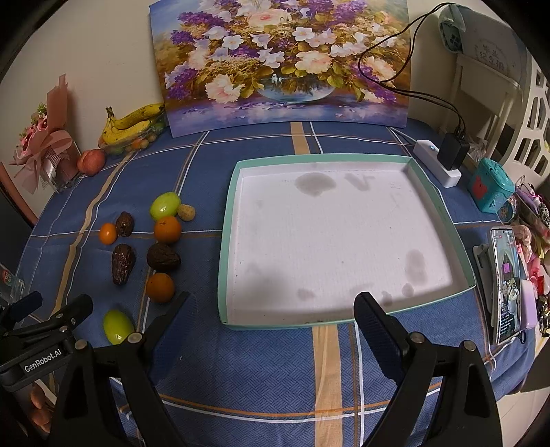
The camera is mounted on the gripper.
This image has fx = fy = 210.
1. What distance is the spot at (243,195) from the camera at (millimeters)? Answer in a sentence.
The estimated depth of the spot at (243,195) from the camera is 293 mm.
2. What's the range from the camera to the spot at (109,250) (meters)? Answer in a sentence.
In this image, the depth of the spot at (109,250) is roughly 0.262 m.
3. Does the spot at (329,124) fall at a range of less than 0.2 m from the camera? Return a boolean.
false
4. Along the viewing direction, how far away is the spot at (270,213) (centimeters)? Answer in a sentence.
The spot at (270,213) lies at roughly 27.2 cm from the camera.
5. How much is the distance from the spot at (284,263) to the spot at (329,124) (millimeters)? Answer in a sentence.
The vector from the spot at (284,263) to the spot at (329,124) has a length of 347 mm.
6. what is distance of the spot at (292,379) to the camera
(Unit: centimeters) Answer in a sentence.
The range from the camera to the spot at (292,379) is 16.3 cm.
